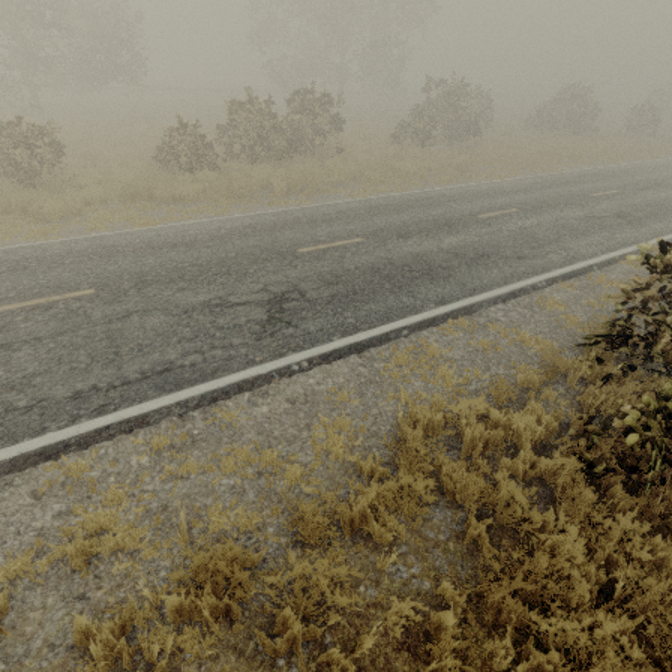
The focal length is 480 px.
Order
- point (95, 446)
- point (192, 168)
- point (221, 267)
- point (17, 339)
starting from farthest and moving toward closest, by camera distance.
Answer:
point (192, 168), point (221, 267), point (17, 339), point (95, 446)

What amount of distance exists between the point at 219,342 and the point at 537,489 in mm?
4862

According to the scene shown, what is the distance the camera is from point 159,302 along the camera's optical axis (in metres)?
8.47

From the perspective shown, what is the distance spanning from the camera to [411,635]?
3.97 metres

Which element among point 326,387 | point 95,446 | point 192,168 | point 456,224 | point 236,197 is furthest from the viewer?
point 192,168

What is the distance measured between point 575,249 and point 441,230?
11.0 ft

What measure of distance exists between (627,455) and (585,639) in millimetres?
2537

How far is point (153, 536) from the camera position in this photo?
15.5ft

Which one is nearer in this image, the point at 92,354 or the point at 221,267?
the point at 92,354

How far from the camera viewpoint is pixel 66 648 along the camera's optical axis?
3.84 meters

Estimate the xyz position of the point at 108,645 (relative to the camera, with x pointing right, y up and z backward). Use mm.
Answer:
(-1685, -2317, -3701)

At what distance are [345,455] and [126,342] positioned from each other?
388cm

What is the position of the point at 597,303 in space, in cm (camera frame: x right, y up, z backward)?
(530, 66, -933)

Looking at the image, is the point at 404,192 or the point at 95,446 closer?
the point at 95,446

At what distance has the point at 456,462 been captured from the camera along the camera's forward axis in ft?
17.9

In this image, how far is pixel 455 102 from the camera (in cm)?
2521

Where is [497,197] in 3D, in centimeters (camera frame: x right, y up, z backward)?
(543, 465, -1574)

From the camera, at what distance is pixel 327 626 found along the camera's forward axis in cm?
397

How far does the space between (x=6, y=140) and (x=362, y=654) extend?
657 inches

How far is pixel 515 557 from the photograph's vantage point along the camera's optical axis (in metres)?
4.12

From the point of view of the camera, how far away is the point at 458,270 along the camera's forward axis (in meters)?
10.1

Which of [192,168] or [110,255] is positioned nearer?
[110,255]
